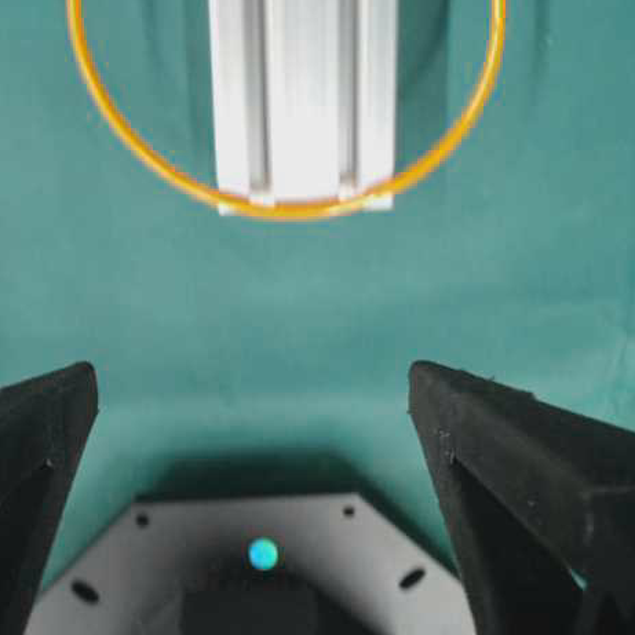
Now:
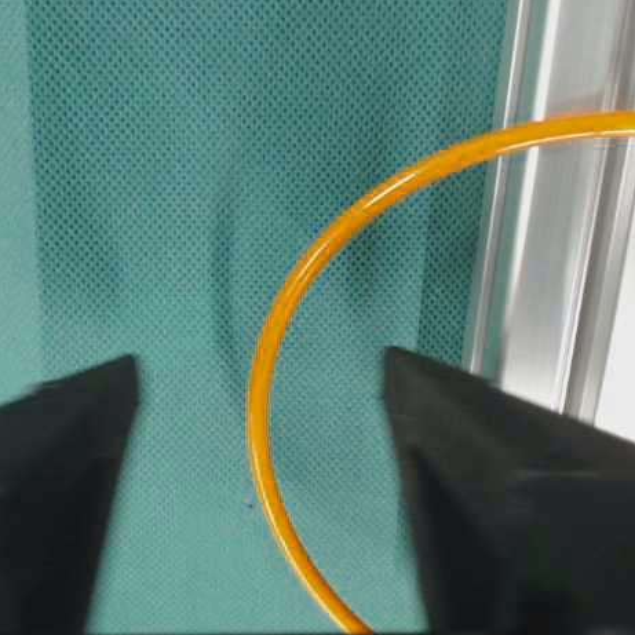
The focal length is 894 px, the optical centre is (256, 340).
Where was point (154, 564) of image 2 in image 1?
[37, 154]
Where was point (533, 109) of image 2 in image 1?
out of view
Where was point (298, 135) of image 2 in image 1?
out of view
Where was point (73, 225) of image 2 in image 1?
out of view
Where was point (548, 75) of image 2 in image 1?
out of view
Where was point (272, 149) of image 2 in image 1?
out of view
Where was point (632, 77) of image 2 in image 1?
out of view
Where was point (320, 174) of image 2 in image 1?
out of view
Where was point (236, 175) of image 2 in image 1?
out of view
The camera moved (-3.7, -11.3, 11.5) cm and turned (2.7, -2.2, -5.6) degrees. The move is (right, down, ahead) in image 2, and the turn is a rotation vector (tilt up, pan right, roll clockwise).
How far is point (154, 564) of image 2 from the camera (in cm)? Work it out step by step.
Same point in image 1: (37, 154)
Lens distortion: small
Corrected for the turn = (37, 154) rotated by (-2.7, 2.2, 5.6) degrees = (92, 180)
Disparity in y = 180 - 564 = -384 px
Pixels from centre = 180 - 340 = -160 px
Depth = (focal length · move down - pixels from centre · move ahead) / disparity = (894 · (-11.3) - (-160) · 11.5) / (-384) = (-10102.2 - (-1840)) / (-384) = -8262.2 / (-384) = 21.5 cm
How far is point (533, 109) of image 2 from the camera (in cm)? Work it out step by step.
Same point in image 1: out of view, so can't triangulate
Depth by eye ≈ 15.0 cm
